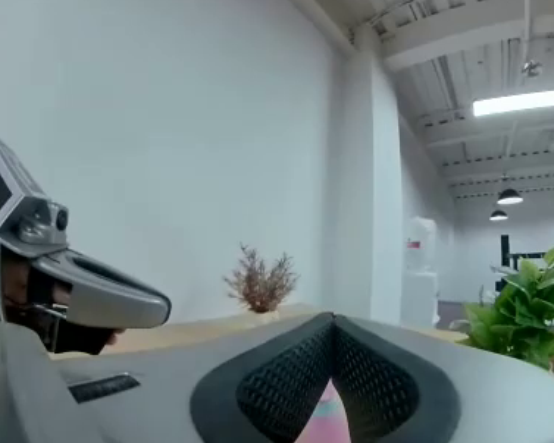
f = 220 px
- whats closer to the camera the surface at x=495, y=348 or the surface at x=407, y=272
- the surface at x=495, y=348
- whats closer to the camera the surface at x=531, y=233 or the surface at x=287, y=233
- the surface at x=287, y=233
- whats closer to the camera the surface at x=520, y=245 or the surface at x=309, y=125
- the surface at x=309, y=125
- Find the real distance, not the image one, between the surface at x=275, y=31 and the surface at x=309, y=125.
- 0.581 metres
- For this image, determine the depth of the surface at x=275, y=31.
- 1.005 metres
